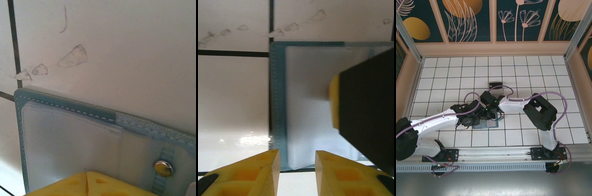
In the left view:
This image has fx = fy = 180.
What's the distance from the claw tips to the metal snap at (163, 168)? 39 mm
